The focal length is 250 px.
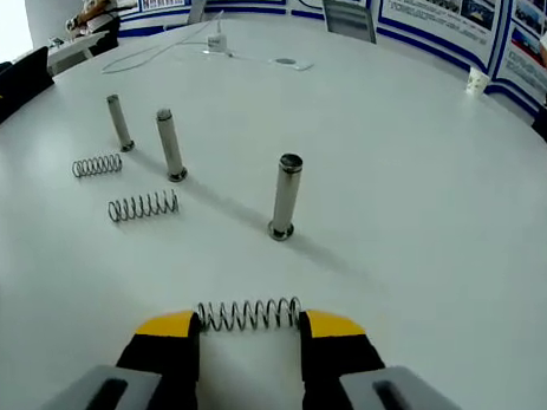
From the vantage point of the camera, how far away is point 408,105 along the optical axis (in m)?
0.335

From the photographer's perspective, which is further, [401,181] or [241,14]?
[241,14]

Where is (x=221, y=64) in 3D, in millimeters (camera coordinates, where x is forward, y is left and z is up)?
(397, 91, 258)

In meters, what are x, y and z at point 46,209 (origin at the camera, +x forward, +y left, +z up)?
(0.152, 0.200, -0.006)

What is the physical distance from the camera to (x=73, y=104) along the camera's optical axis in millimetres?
300

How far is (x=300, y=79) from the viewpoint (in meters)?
0.355

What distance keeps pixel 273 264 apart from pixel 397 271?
8.2 cm

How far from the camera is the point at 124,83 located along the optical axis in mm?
348

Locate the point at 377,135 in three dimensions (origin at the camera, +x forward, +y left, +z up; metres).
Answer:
(0.256, -0.119, 0.077)

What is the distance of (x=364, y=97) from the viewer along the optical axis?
329 millimetres

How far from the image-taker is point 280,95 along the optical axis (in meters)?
0.306

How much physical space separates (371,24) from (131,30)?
366.3 cm

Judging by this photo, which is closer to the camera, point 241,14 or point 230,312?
point 230,312

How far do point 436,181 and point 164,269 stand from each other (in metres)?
0.250

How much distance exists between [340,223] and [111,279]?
0.156m

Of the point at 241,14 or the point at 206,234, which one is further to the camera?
the point at 241,14

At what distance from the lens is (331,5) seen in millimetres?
1005

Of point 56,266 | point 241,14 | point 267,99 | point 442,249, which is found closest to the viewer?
point 56,266

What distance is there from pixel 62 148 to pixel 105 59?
1.708ft

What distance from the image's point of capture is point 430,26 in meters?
1.222

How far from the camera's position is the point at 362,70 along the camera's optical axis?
1.445 feet

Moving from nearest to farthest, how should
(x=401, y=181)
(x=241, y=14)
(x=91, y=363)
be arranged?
(x=91, y=363) < (x=401, y=181) < (x=241, y=14)

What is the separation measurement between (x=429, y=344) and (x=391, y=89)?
0.414m
